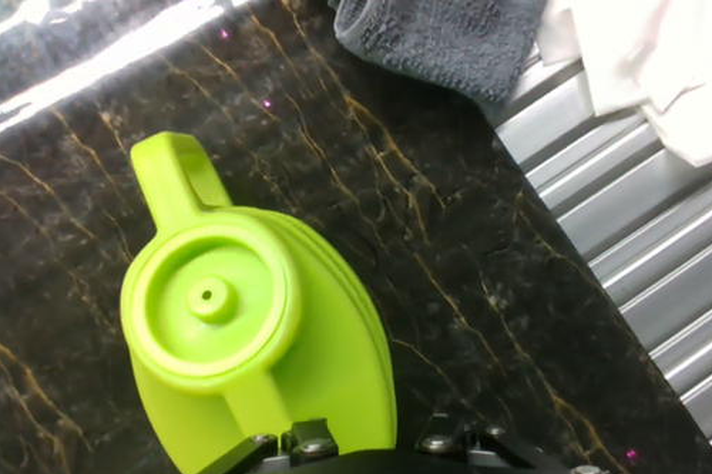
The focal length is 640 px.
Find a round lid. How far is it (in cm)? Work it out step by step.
Pixel: (215, 286)
Endpoints: (129, 306), (297, 284)
Size in pixels = sqrt((297 - 129)^2 + (306 - 284)^2) = 169 px
Physical size ≈ 7.6 cm
Distance = focal length * physical size / size in pixels = 640 * 7.6 / 169 = 28.8 cm
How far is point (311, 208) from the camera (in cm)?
45.1
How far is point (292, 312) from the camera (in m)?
0.280
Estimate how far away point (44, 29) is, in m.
0.441
